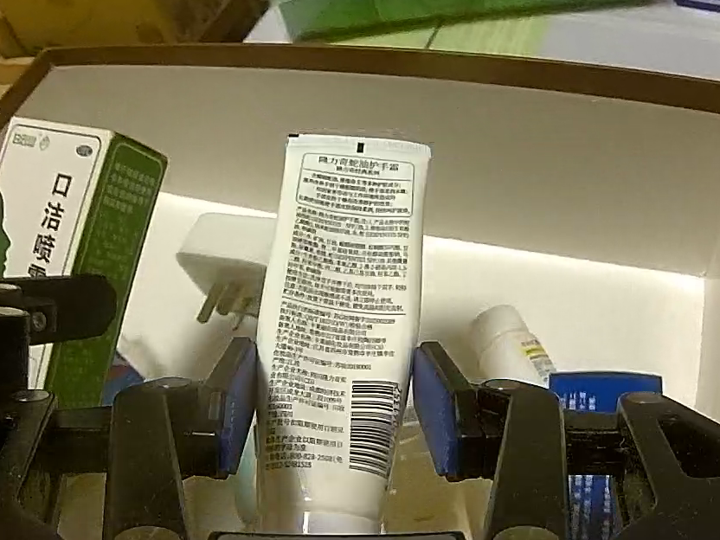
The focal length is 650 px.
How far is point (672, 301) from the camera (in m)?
0.267
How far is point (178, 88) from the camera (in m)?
0.302
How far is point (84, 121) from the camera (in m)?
0.346
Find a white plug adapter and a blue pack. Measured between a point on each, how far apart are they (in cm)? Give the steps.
White plug adapter: at (221, 260), depth ≈ 28.6 cm
Blue pack: at (602, 386), depth ≈ 19.0 cm
Difference in the image plane ≈ 14.1 cm
Depth difference = 28.6 - 19.0 = 9.6 cm
Distance = sqrt(difference in the image plane^2 + depth difference^2) = sqrt(14.1^2 + 9.6^2) = 17.1 cm
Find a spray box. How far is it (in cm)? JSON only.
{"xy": [61, 243], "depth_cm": 18.5}
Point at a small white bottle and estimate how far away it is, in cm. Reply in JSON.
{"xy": [507, 343], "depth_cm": 25.2}
